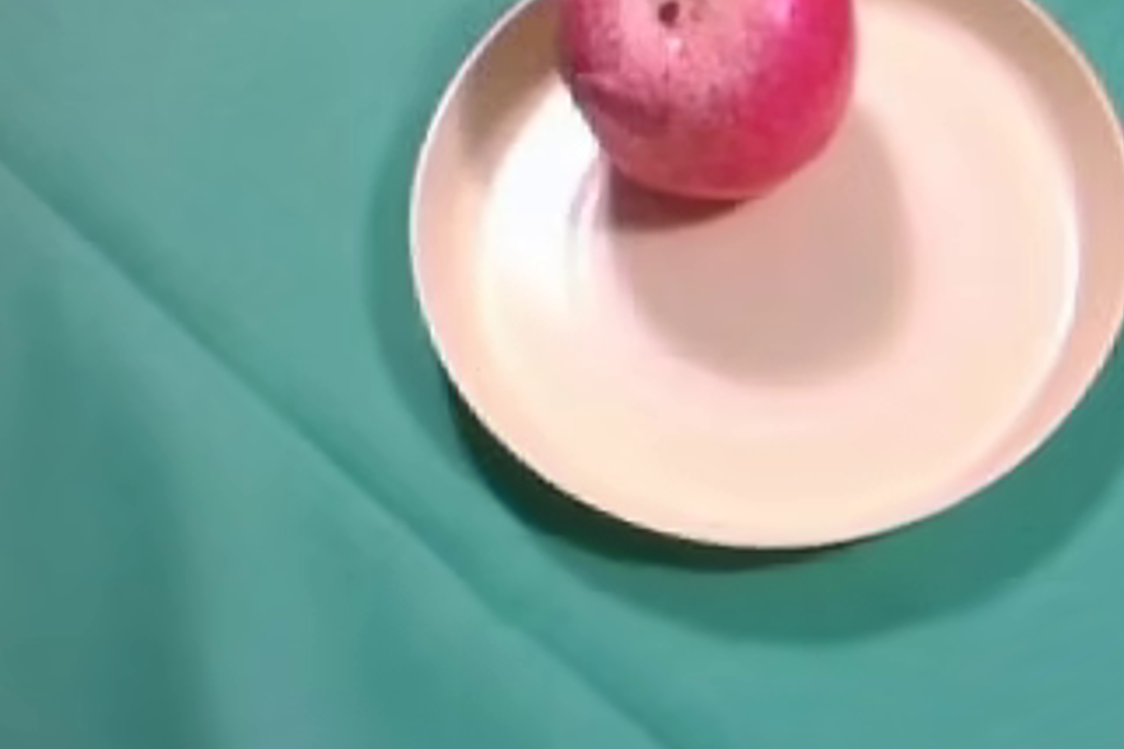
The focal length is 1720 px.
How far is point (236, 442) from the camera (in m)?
0.445
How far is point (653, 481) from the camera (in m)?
0.429
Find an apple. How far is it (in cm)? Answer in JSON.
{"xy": [712, 29], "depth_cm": 39.7}
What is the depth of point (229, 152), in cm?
47.6
